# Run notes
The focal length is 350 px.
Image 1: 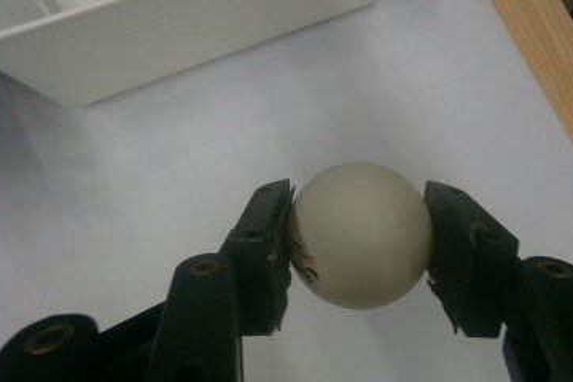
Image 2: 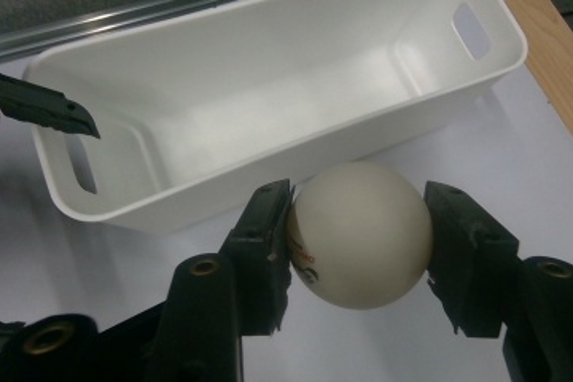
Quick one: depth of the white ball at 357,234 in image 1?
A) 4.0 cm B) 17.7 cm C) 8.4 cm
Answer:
C
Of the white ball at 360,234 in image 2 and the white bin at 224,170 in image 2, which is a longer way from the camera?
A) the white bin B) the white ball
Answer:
A
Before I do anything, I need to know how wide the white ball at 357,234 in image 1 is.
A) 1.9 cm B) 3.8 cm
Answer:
B
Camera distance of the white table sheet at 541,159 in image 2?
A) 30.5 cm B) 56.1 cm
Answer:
A
